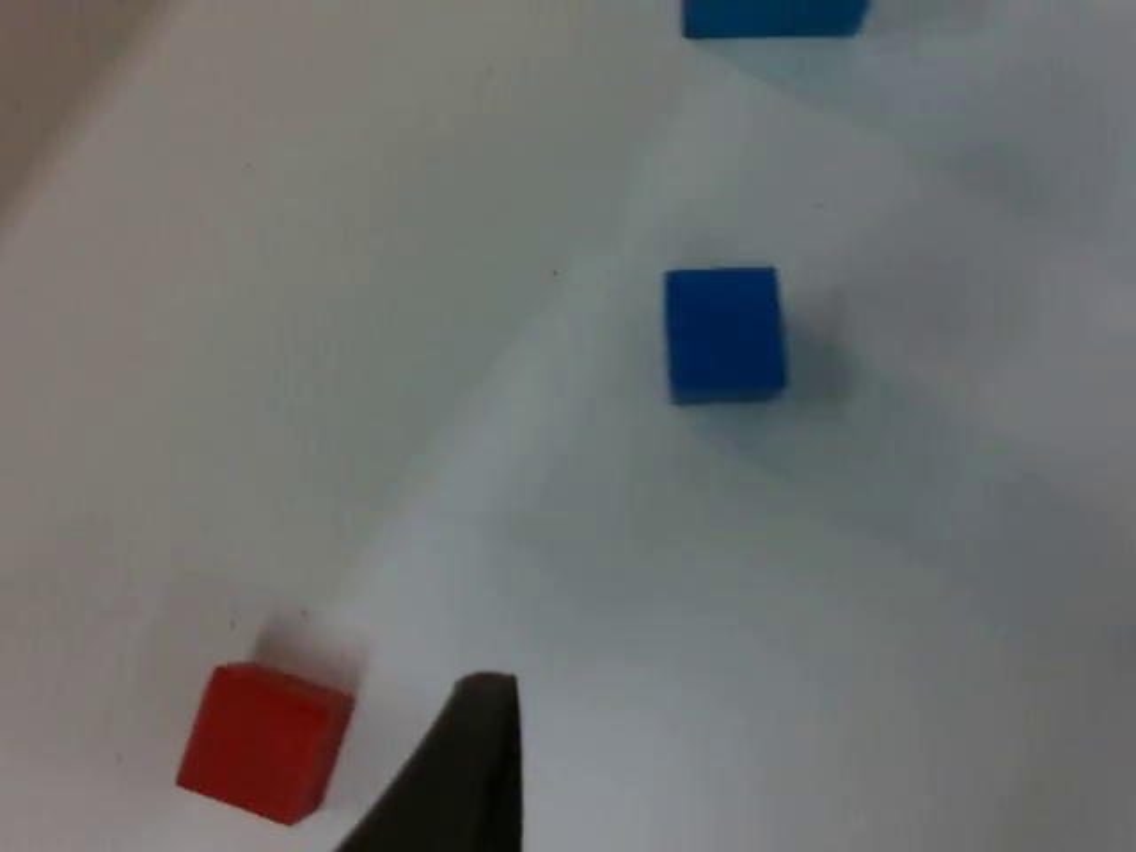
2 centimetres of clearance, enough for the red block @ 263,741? no
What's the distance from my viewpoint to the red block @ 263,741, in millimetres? roughly 255 millimetres
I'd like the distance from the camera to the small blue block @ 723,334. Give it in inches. roughly 10.6 inches
